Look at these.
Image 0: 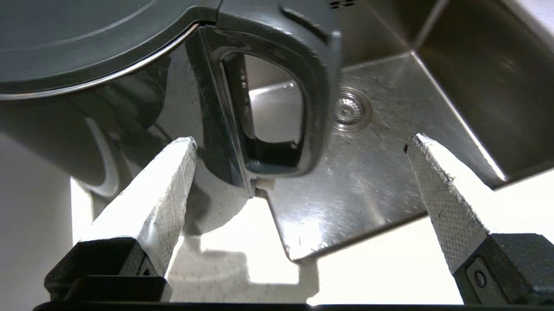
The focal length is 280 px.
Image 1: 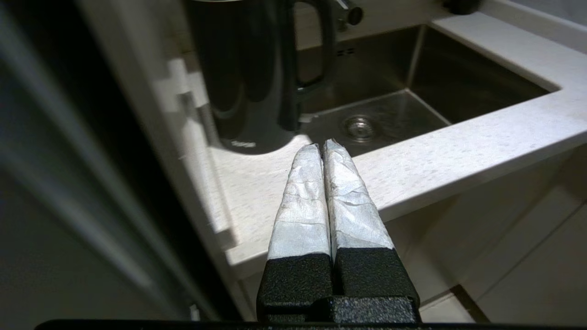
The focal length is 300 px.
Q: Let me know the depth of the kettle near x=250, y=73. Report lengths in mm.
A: 373 mm
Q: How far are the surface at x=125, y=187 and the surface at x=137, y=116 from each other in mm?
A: 54 mm
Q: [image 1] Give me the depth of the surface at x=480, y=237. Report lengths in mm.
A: 730 mm
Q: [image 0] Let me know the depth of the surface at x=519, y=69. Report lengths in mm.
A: 482 mm
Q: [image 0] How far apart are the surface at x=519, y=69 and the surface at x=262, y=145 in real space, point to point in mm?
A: 522 mm
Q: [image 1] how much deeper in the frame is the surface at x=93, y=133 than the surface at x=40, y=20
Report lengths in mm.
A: 27 mm
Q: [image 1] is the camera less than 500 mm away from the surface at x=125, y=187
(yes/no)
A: yes
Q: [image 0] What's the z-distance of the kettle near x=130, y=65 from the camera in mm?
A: 84 mm
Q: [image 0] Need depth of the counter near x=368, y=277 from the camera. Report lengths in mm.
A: 271 mm
